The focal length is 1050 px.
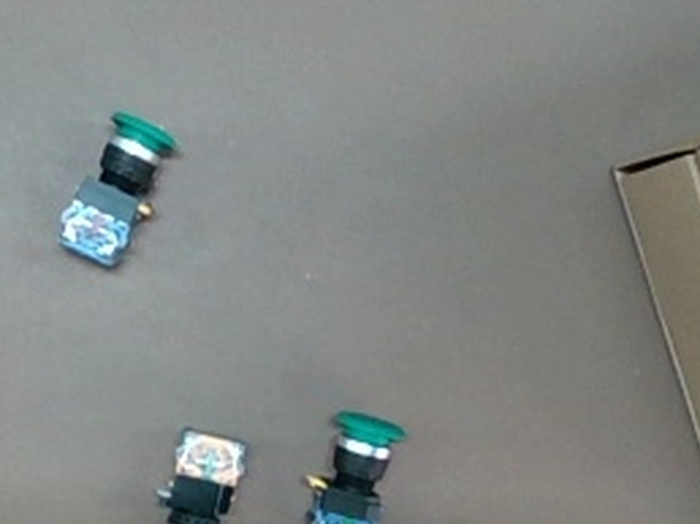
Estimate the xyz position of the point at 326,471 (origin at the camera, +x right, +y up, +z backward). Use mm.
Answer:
(-13, -116, -581)

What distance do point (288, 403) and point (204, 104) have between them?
0.172 metres

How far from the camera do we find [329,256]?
1.936 ft

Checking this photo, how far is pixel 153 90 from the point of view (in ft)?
1.901

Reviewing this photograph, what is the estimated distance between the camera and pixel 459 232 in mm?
604

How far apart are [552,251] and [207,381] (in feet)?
0.674

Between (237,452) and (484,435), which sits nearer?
(237,452)

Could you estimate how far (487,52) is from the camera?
614 millimetres

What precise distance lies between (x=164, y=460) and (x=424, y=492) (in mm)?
146

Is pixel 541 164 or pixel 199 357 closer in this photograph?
pixel 199 357

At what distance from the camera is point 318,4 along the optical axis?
1.966 feet

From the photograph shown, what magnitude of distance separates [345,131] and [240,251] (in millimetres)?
89

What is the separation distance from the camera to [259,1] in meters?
0.594

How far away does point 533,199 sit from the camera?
24.13 inches

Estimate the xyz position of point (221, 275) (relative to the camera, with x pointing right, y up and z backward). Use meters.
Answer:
(-0.072, -0.008, -0.579)

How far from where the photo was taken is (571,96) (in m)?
0.621

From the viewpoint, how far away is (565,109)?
0.620 meters

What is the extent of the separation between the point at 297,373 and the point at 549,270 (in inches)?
6.00

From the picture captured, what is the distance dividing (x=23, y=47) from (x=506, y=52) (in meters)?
0.269

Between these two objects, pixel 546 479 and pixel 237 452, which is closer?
pixel 237 452

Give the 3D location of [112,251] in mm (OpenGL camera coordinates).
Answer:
(-125, 6, -545)
